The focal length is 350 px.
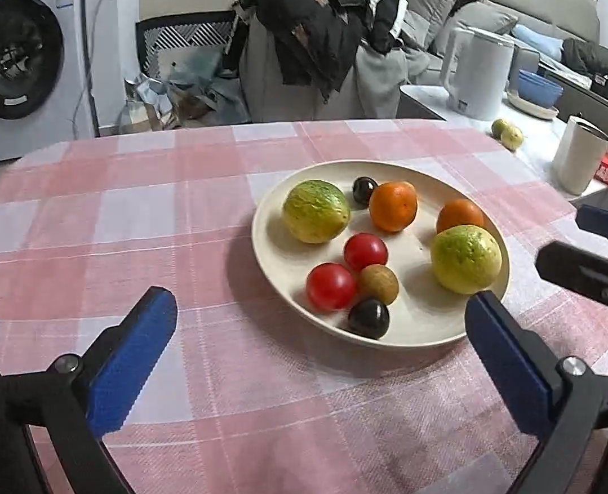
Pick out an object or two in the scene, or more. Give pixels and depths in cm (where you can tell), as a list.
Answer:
- blue bowl [538, 88]: 82.9 cm
- white kettle [479, 74]: 68.9 cm
- cream plate [420, 327]: 22.4 cm
- pink checked tablecloth [161, 231]: 28.4 cm
- white cup [581, 155]: 49.2 cm
- washing machine [20, 51]

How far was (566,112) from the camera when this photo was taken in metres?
0.968

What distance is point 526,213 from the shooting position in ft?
1.087

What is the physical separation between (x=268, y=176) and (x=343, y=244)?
0.122m

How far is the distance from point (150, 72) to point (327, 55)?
1114 mm

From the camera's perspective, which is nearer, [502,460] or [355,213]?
[502,460]

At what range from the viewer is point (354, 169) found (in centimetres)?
32.8

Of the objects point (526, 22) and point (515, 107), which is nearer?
point (515, 107)

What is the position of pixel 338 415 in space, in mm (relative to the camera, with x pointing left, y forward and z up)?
(-19, 185, -100)

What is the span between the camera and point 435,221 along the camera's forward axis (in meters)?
0.307

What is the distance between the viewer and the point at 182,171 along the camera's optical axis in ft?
1.151

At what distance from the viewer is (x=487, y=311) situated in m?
0.100

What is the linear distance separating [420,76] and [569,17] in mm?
2499

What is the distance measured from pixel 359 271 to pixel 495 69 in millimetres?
747

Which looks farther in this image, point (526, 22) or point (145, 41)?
point (526, 22)

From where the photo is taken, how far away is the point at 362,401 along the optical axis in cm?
19.2

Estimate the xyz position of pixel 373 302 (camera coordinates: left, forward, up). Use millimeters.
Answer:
(-43, 211, -35)

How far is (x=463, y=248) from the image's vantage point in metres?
0.220
